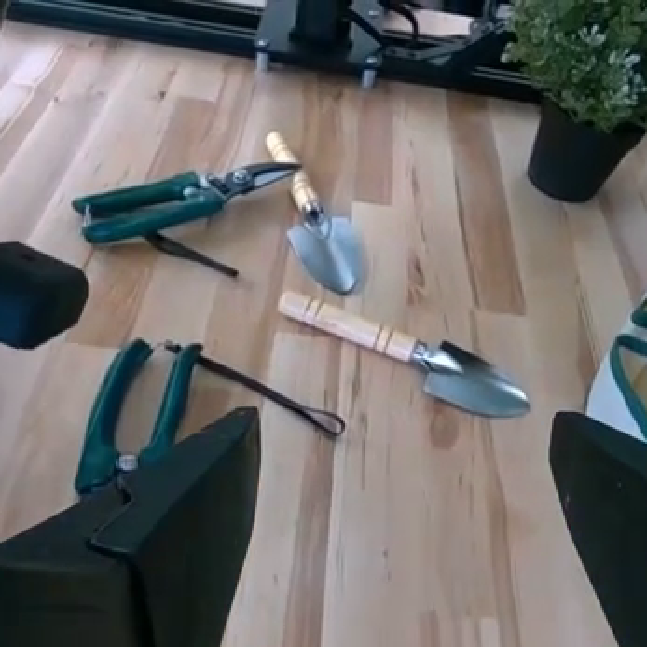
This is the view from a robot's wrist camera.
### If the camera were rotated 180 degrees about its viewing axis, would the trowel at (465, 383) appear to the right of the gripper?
no

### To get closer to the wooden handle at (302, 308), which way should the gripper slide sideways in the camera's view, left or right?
left

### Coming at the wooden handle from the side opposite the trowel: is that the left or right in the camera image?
left

